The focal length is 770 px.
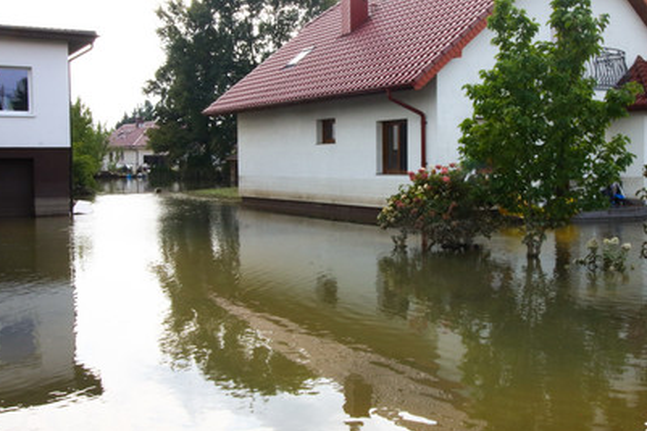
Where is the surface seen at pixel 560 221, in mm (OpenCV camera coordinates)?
(3494, 96, 11137)

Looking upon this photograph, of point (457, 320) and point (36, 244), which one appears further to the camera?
point (36, 244)

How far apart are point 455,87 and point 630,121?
5.64 m

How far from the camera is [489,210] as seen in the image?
482 inches

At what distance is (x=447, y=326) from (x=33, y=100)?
16825mm

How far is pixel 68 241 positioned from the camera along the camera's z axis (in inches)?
612

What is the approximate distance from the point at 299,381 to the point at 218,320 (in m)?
2.31

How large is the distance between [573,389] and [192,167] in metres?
40.2

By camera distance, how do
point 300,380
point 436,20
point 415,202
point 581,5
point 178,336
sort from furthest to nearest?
point 436,20 → point 415,202 → point 581,5 → point 178,336 → point 300,380

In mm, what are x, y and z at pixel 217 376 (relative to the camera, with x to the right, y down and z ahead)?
(-828, 1260, 6087)

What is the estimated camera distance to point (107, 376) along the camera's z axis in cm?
619

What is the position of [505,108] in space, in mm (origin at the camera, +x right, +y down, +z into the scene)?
(2473, -1444, 10269)

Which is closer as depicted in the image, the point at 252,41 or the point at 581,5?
the point at 581,5

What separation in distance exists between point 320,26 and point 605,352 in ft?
69.0

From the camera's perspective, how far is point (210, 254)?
1320 cm

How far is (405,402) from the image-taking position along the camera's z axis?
537 cm

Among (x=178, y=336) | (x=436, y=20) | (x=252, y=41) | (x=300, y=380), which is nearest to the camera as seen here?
(x=300, y=380)

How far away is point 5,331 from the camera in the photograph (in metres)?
7.75

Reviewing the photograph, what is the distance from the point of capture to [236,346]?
6.97 metres

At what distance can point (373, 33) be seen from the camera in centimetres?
2099

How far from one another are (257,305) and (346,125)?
38.6ft

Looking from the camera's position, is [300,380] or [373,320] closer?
[300,380]

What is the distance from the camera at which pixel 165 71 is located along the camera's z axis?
44.6 meters
